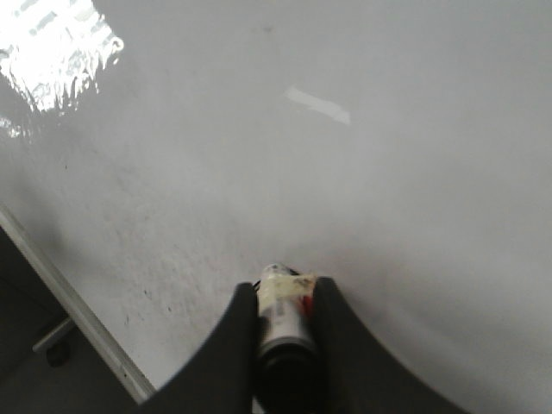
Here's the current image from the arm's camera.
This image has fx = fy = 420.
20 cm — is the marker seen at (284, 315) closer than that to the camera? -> Yes.
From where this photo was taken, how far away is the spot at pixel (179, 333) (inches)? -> 10.9 in.
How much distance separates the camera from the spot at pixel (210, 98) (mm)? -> 243 mm.
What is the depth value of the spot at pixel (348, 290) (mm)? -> 203 mm.
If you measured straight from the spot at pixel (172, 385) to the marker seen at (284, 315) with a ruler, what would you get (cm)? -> 3.1 cm.
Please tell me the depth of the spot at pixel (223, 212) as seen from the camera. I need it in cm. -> 24.0 cm.
